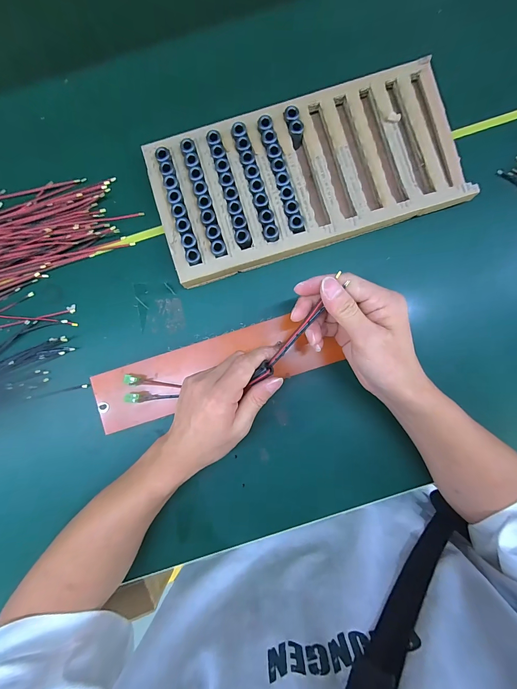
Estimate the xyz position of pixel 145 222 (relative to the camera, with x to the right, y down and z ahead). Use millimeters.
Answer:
(-142, -154, 371)

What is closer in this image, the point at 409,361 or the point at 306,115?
the point at 409,361

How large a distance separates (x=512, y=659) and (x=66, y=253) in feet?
1.733

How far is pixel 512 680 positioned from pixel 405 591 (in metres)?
0.075

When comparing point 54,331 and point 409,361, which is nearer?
point 409,361

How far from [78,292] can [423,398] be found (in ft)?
1.335

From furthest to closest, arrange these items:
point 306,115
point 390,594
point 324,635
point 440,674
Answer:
point 306,115 → point 390,594 → point 324,635 → point 440,674

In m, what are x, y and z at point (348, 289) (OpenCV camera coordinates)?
(0.080, -0.049, 0.263)

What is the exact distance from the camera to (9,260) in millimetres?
361

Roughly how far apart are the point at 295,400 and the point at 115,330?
239 millimetres

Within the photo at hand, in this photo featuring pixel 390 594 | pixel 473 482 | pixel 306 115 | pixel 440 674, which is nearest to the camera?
pixel 440 674

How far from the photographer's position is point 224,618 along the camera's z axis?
0.249 meters

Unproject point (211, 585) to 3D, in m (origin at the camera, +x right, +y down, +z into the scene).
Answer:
(-0.048, 0.246, 0.299)

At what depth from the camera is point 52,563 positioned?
0.294m

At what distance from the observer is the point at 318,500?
35.1cm

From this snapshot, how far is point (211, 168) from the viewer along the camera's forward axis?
0.343 m

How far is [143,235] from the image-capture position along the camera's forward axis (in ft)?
1.207

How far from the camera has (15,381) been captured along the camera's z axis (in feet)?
1.172

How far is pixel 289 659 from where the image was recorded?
7.60 inches

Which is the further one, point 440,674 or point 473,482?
point 473,482

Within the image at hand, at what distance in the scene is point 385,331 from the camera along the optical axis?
0.812ft

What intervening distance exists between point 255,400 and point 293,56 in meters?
0.471

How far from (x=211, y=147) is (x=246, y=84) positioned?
0.167 meters
